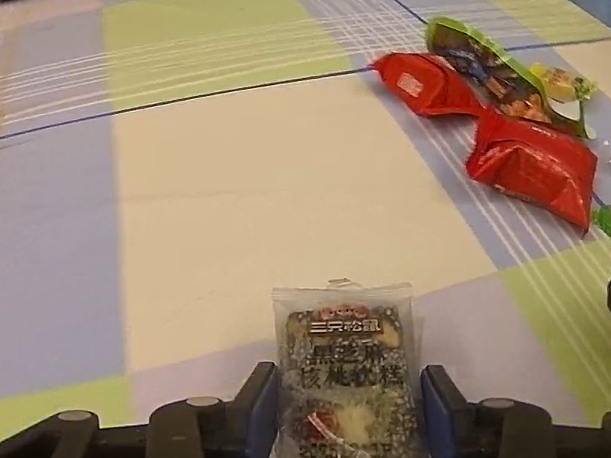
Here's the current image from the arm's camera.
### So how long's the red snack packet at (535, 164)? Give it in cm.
about 5.8 cm

